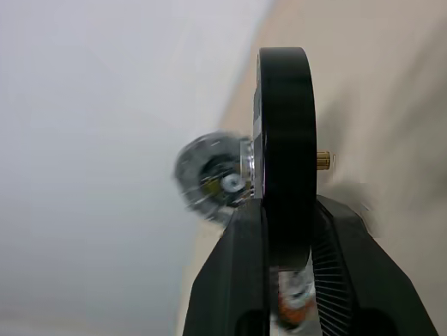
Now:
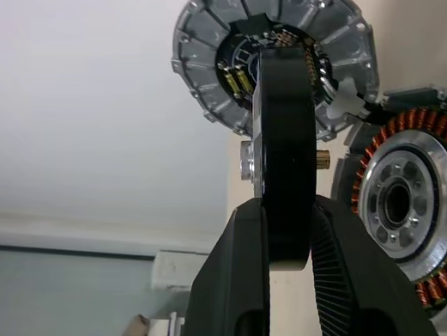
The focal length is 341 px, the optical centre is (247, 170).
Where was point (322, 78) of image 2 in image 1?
hidden
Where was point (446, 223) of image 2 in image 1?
hidden
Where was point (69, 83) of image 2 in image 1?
[49, 179]
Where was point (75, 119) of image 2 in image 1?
[45, 212]
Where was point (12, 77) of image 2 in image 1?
out of view
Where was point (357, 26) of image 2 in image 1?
hidden
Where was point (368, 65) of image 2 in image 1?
hidden
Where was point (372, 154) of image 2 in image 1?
hidden
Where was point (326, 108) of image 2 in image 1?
hidden
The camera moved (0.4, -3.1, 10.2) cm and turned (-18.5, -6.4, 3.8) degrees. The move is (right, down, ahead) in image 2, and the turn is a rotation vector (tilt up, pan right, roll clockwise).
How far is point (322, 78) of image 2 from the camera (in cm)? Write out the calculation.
Same point in image 1: hidden, so can't triangulate
Depth ≈ 15.1 cm
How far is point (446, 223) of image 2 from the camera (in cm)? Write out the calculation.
Same point in image 1: hidden, so can't triangulate
Depth ≈ 11.1 cm
